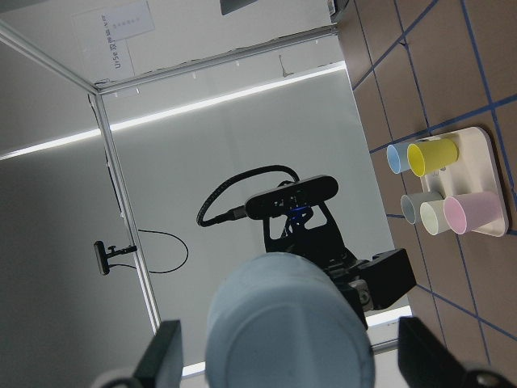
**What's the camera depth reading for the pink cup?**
69.8 cm

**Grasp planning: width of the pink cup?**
6.8 cm

